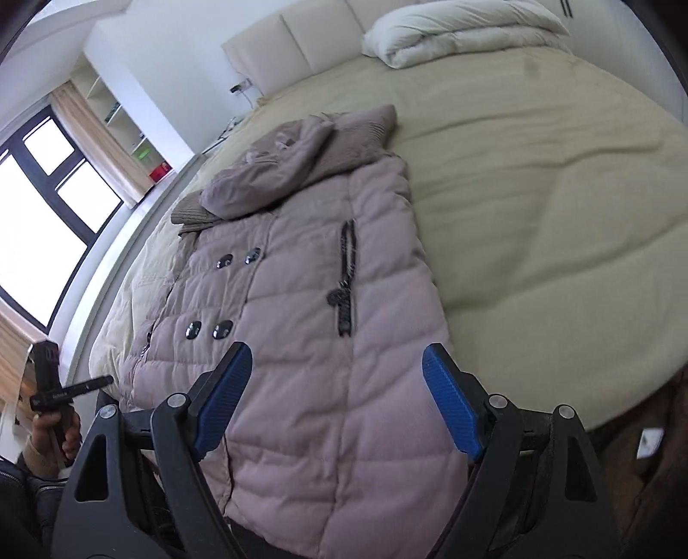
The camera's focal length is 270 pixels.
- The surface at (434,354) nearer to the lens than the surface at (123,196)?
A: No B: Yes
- B
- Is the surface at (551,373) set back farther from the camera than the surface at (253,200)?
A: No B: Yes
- A
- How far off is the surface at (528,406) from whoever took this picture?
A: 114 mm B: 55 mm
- A
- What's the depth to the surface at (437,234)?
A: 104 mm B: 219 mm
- B
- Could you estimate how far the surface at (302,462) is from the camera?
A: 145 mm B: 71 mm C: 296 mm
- A
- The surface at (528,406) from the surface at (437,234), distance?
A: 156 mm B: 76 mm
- A
